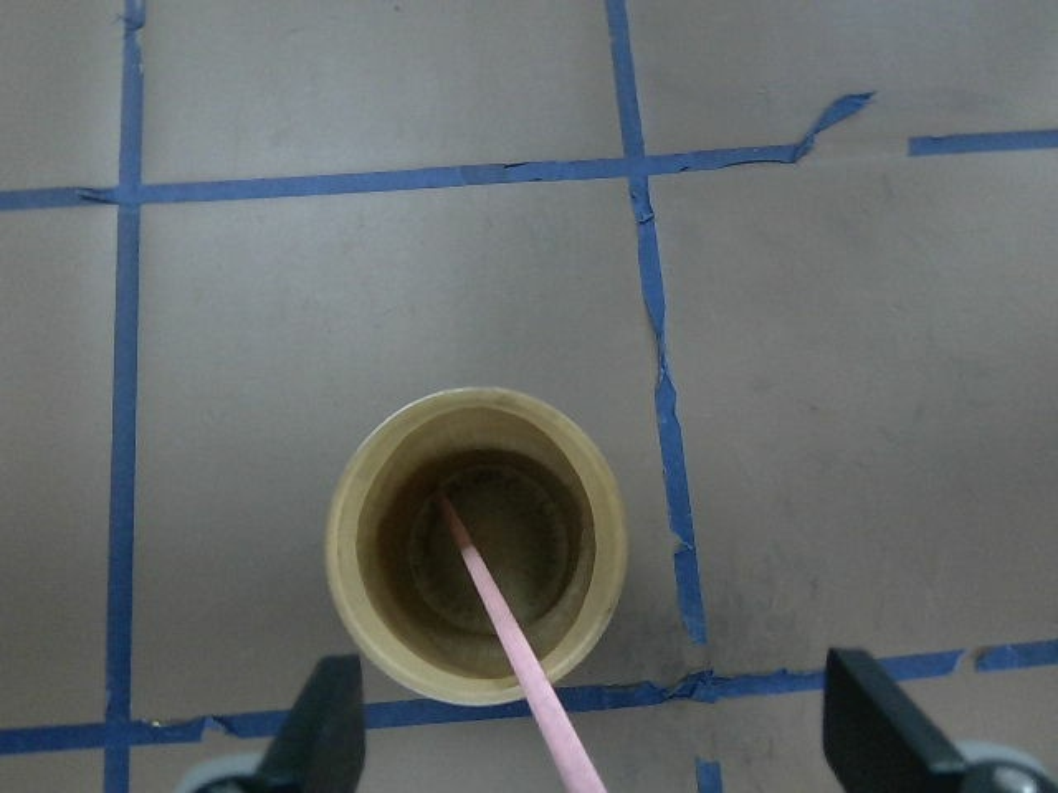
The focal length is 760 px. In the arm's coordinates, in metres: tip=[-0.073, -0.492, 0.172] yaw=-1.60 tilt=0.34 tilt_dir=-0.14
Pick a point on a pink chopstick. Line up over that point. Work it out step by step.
Pink chopstick: pixel (496, 612)
Going straight down, the gripper lands at: (573, 659)
Gap right in the image ≈ -0.020 m
Gap up in the image ≈ 0.011 m
Image right, in the arm's axes = (cos(yaw), sin(yaw)) = (cos(-1.60), sin(-1.60)) = (-0.029, -1.000)
Image up, in the arm's axes = (-sin(yaw), cos(yaw)) = (1.000, -0.029)
Move = gap right × image right + gap up × image up = -0.020 × (-0.029, -1.000) + 0.011 × (1.000, -0.029) = (0.012, 0.020) m
Goal = tip + move = (-0.073, -0.492) + (0.012, 0.020) = (-0.061, -0.472) m
Distance to move = √(0.012² + 0.020²) = 0.023 m
Lined up to begin with (within 0.02 m)? 0.023 ≥ 0.02, so no
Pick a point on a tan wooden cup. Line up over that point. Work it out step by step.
Tan wooden cup: pixel (357, 560)
Going straight down, the gripper lands at: (573, 659)
Gap right in the image ≈ -0.059 m
Gap up in the image ≈ 0.026 m
Image right, in the arm's axes = (cos(yaw), sin(yaw)) = (cos(-1.60), sin(-1.60)) = (-0.029, -1.000)
Image up, in the arm's axes = (-sin(yaw), cos(yaw)) = (1.000, -0.029)
Move = gap right × image right + gap up × image up = -0.059 × (-0.029, -1.000) + 0.026 × (1.000, -0.029) = (0.028, 0.058) m
Goal = tip + move = (-0.073, -0.492) + (0.028, 0.058) = (-0.045, -0.434) m
Distance to move = √(0.028² + 0.058²) = 0.064 m
Lined up to begin with (within 0.02 m)? 0.064 ≥ 0.02, so no
